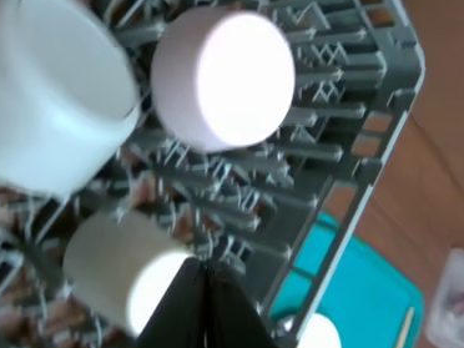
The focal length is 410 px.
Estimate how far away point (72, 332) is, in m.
0.310
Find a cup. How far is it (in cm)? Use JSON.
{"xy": [125, 271], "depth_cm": 24.4}
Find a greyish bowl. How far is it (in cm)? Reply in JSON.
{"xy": [25, 89], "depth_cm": 17.9}
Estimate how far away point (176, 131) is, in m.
0.304
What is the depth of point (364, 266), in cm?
59.3
